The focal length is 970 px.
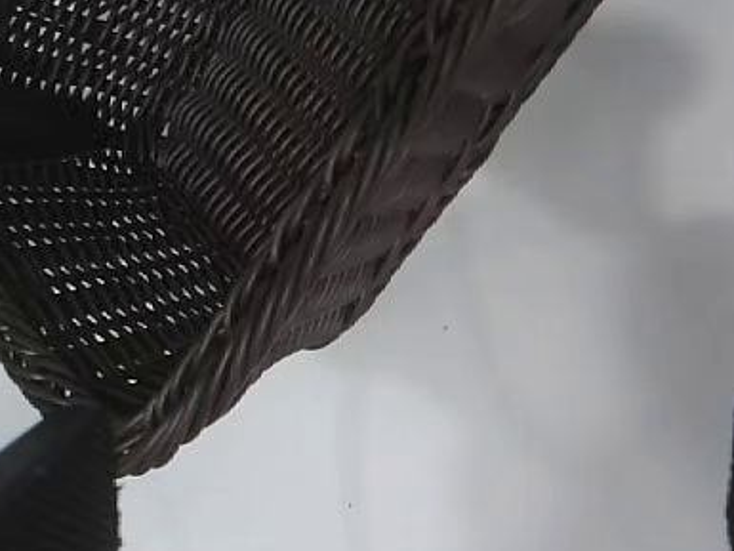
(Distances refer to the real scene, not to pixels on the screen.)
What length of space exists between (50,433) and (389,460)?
0.205m

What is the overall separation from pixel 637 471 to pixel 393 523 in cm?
7.9

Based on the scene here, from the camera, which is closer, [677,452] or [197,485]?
[677,452]

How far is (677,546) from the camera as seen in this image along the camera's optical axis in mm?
255

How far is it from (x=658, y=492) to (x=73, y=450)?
0.188 meters

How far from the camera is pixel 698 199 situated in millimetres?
265

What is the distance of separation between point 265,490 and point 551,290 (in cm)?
12.2

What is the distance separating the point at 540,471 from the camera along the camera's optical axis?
27.9 cm

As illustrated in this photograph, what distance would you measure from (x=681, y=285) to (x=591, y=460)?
5.4 cm

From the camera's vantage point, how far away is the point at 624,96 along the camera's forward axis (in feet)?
0.921

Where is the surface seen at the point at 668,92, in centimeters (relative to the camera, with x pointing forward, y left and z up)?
(27.3, -8.6, 5.2)

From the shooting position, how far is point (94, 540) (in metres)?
0.118

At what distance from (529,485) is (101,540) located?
0.591ft

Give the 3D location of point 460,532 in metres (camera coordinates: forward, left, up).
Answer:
(0.290, -0.027, -0.075)

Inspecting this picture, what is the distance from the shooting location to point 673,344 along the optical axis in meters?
0.262

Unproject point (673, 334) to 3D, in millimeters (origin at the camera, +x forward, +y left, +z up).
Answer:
(262, -83, -16)

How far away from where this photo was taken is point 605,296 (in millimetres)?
275

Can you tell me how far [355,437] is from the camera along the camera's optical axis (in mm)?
316

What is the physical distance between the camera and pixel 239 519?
34.1 cm
